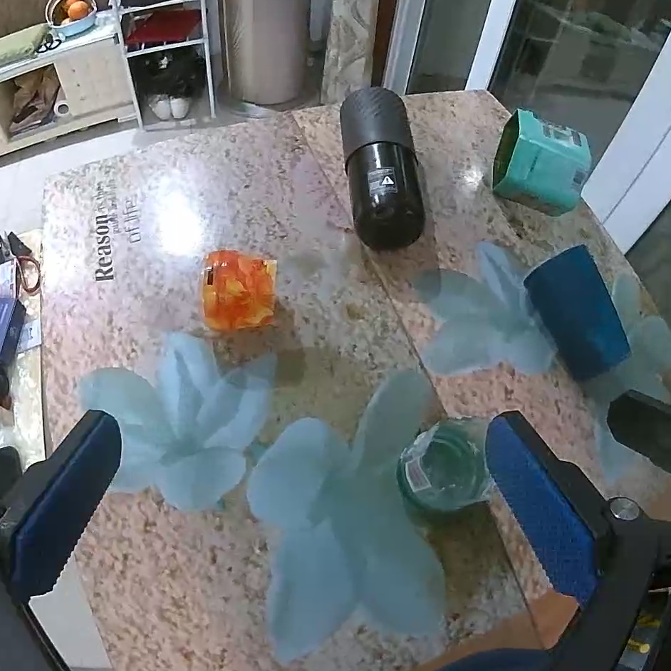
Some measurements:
**Question:** If the image were flipped only top to bottom, which side of the dark blue cup would the black tumbler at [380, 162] be on, right or left?
**Answer:** left

**Question:** Seen from the camera, in which direction would pushing the black tumbler sideways never bring it nearer to the dark blue cup: right or left?
**Answer:** left

